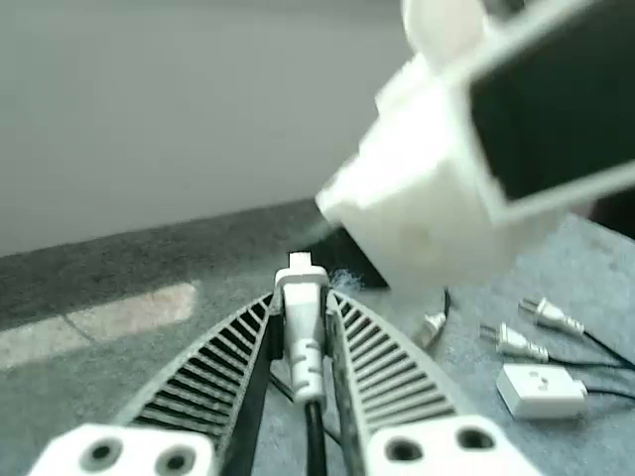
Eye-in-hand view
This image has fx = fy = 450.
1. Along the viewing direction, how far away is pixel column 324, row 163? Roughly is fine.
It's roughly 54 cm from the lens.
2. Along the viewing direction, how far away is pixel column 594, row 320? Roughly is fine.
It's roughly 42 cm from the lens.
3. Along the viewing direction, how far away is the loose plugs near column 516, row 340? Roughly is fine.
It's roughly 37 cm from the lens.
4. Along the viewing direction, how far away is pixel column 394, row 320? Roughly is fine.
It's roughly 39 cm from the lens.
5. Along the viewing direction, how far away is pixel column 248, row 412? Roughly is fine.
It's roughly 9 cm from the lens.
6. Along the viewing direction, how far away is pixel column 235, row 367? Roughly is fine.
It's roughly 10 cm from the lens.
